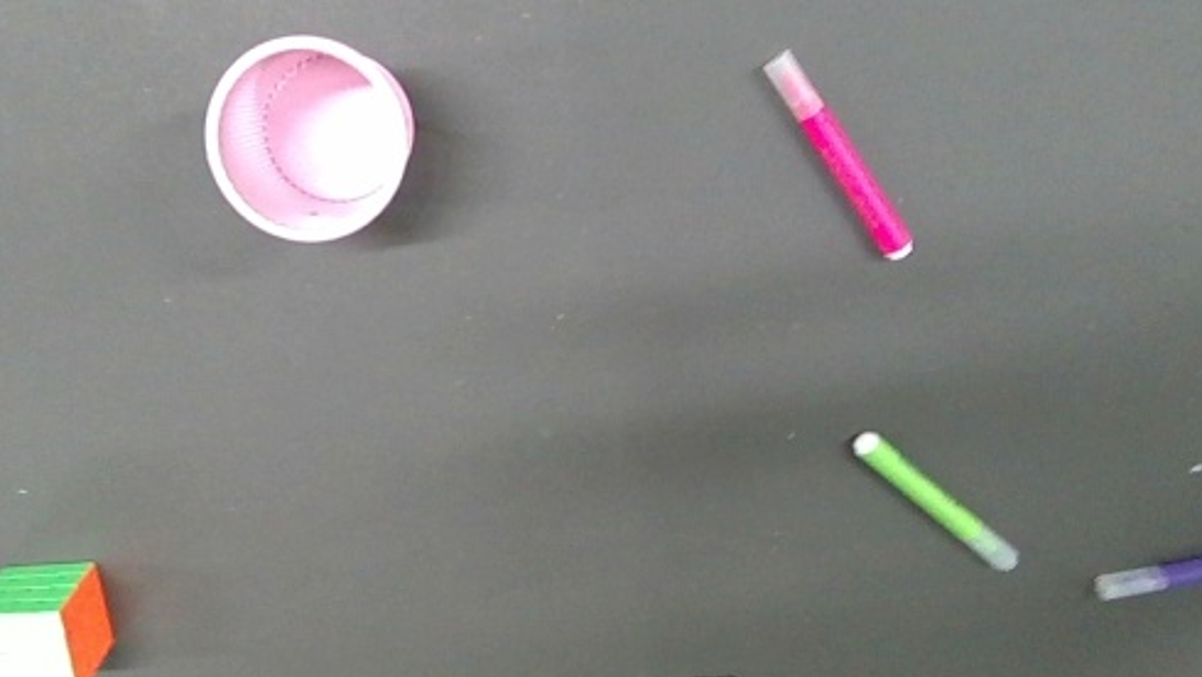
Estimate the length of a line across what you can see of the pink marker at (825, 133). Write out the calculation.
True size ≈ 13.0 cm
Edge pixels: (776, 57), (904, 255)
Size in pixels = sqrt((904 - 776)^2 + (255 - 57)^2) = 236 px
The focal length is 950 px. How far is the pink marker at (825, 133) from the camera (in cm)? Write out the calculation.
Distance = focal length * true size / size in pixels = 950 * 13.0 / 236 = 52.3 cm
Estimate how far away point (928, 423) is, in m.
0.569
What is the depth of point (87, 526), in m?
0.590
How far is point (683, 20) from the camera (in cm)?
49.9
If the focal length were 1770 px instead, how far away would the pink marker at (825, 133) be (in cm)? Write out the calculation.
Distance = focal length * true size / size in pixels = 1770 * 13.0 / 236 = 97.5 cm
